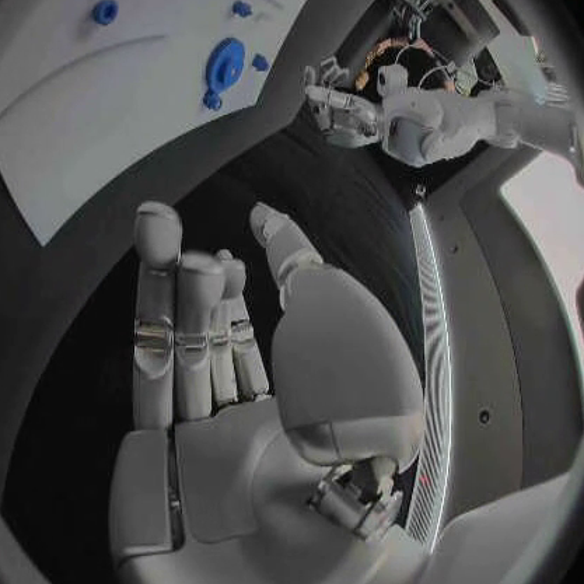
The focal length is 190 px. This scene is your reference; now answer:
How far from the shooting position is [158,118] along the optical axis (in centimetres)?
13.3

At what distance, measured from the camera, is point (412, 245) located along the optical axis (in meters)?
2.004

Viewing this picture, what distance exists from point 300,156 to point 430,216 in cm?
201.9

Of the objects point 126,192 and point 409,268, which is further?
point 409,268

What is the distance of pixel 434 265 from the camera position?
5.576ft

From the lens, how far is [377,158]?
2.369 m

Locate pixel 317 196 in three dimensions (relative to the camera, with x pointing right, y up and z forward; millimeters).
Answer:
(170, 492, 1163)

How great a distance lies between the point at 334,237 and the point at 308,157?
588mm

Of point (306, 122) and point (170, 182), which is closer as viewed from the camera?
point (170, 182)

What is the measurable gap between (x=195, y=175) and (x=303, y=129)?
152.0 cm

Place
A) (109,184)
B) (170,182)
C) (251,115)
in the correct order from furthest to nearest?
(251,115) → (170,182) → (109,184)

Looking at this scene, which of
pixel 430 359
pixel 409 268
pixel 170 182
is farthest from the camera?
pixel 409 268

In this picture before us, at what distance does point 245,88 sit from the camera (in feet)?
0.770

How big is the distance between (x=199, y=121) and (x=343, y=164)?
1729 mm

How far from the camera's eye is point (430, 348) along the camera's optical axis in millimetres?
1282

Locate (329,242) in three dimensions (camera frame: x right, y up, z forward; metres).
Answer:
(0.221, 0.227, 1.076)

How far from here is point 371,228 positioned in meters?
1.456

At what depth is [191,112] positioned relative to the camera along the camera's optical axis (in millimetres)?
171

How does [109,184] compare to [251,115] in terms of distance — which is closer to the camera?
[109,184]

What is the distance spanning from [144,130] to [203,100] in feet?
0.283

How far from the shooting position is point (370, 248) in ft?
4.369

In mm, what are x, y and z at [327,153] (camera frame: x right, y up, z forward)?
(331, 983, 1503)

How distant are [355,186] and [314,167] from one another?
487 millimetres
